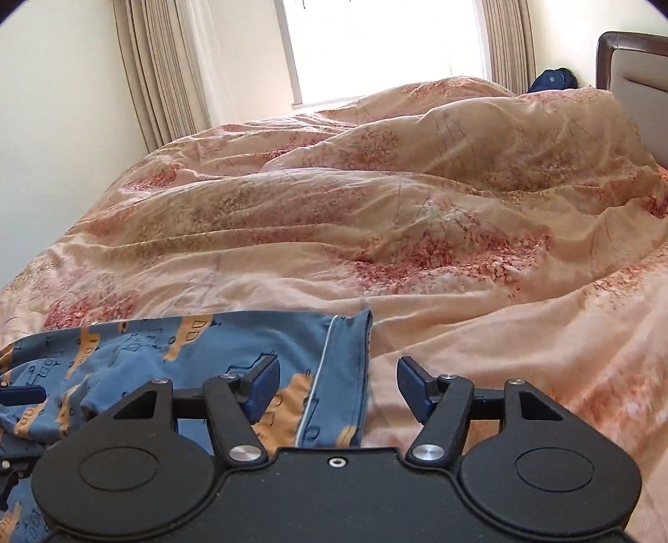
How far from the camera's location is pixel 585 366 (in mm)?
151

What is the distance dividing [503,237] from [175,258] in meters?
0.445

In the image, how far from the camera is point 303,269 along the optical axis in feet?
1.140

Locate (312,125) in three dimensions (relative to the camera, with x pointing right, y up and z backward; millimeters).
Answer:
(-84, 538, -933)

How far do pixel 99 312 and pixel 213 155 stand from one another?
24.81 inches

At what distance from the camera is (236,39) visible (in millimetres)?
1760

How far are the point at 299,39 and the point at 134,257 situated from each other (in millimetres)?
2429

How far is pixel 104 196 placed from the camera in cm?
90.3

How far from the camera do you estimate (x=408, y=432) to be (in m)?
0.171

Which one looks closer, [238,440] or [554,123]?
[238,440]

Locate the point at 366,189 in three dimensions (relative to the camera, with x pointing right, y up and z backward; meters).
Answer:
(0.037, 0.128, -0.390)

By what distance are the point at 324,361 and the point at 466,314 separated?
0.406ft

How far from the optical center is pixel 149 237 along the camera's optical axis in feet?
1.685

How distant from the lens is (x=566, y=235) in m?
0.305

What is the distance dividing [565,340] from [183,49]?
273.1cm

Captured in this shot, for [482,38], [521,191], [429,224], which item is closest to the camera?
[429,224]

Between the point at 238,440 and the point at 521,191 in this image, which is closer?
the point at 238,440

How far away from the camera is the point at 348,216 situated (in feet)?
1.268

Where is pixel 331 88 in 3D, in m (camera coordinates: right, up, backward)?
(-0.052, 1.588, -2.126)

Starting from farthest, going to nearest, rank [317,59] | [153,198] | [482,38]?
[317,59], [482,38], [153,198]

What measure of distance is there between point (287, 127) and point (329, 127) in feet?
0.487

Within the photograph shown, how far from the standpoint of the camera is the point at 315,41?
192.7cm
